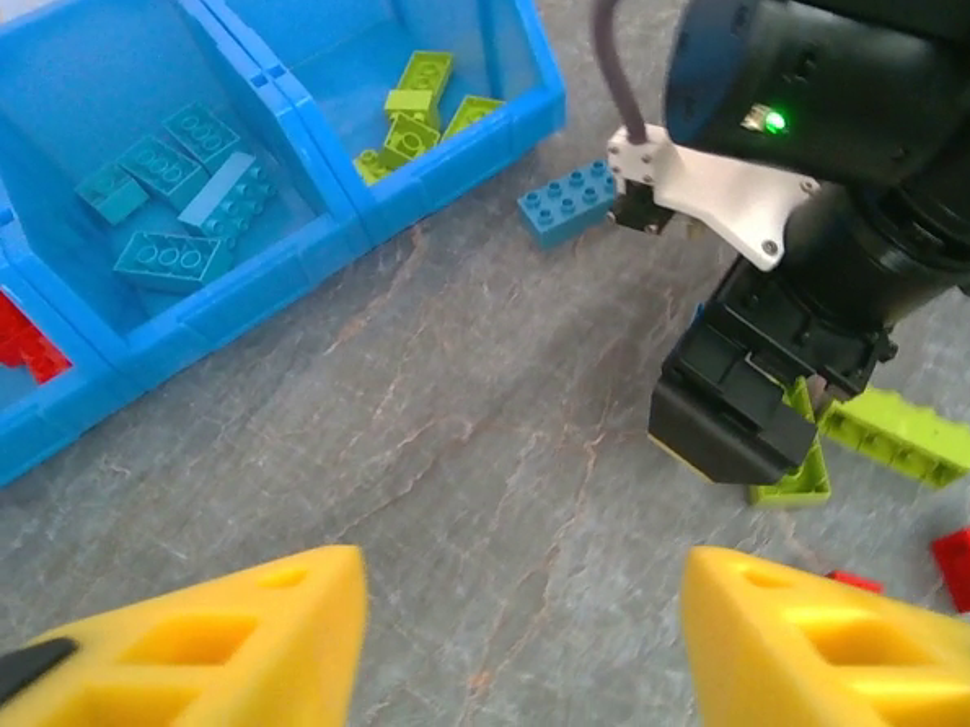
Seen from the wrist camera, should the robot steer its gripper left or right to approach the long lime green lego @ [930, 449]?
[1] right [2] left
[1]
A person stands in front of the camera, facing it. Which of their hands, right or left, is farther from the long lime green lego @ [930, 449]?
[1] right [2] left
[1]
